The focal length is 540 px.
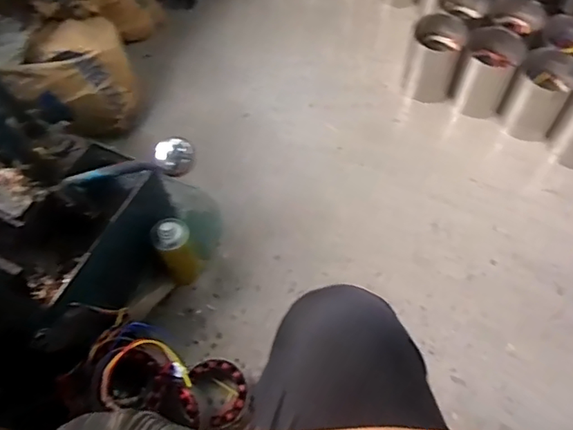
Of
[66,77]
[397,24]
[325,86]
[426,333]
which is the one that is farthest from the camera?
[397,24]

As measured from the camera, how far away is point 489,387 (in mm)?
952

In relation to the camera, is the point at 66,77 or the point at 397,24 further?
the point at 397,24

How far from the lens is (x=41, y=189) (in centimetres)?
75.5

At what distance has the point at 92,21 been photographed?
117.2 cm

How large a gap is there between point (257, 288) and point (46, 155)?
45.8cm

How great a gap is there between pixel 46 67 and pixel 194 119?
30.8cm

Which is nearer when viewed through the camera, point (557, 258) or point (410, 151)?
point (557, 258)

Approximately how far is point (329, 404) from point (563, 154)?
3.039 feet

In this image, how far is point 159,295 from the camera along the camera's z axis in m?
1.004

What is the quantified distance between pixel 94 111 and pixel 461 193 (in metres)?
0.790

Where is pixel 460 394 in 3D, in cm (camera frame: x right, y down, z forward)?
(30.5, 31.4, 94.1)

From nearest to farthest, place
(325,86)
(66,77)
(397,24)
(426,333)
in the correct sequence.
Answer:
(426,333) → (66,77) → (325,86) → (397,24)

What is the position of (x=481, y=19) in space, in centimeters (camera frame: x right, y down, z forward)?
(43.4, -43.5, 119.5)

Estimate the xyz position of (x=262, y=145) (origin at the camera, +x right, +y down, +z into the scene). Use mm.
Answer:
(-51, -151, 1167)

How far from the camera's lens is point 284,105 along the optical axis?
121.9cm

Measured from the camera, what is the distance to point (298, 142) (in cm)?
117.9

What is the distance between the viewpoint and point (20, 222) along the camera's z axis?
0.729 meters

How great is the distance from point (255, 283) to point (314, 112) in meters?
0.425

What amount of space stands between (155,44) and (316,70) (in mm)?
406

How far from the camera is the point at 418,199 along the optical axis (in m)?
1.127

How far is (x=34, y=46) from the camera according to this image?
110.8 cm
